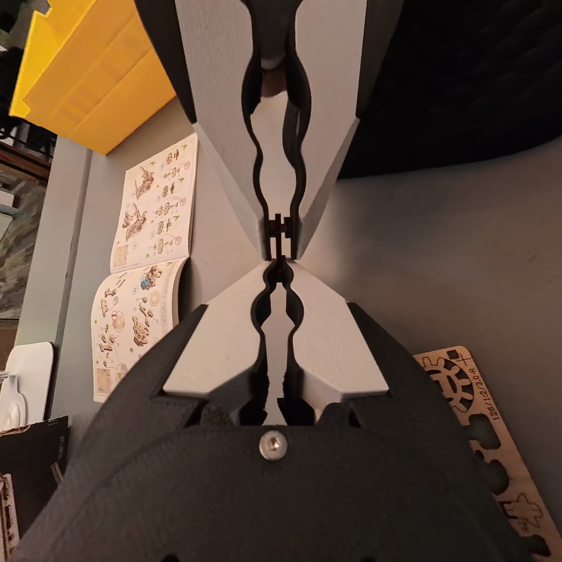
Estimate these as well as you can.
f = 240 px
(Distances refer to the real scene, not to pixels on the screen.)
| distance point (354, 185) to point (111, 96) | 33.8 cm |
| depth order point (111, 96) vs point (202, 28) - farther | Point (111, 96) |
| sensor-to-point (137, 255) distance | 28.1 cm |
